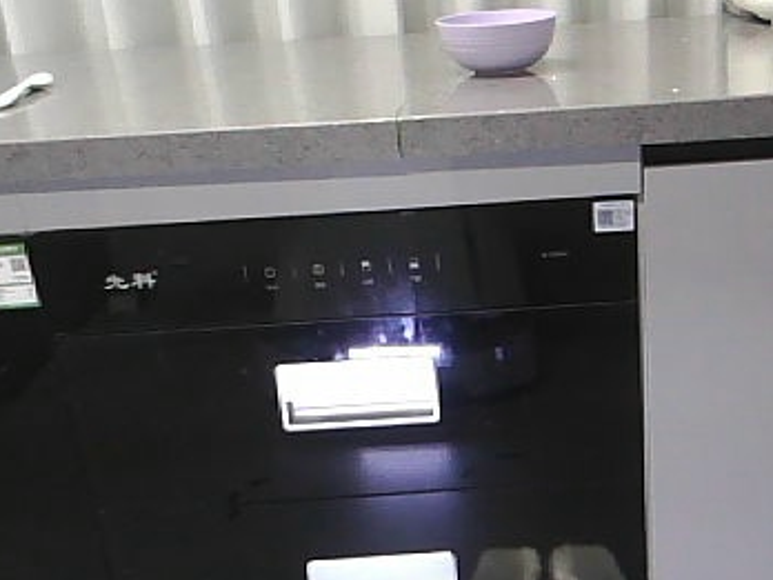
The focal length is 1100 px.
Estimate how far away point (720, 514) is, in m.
1.214
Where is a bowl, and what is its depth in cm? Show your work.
Location: (492, 43)
Endpoints: (443, 42), (549, 42)
Size in pixels = 549 - 443 = 106 px
Real size ≈ 11.4 cm
Depth = focal length × real size / size in pixels = 1100 × 11.4 / 106 = 118.3 cm
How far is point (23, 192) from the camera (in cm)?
104.5
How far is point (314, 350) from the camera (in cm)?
112.2
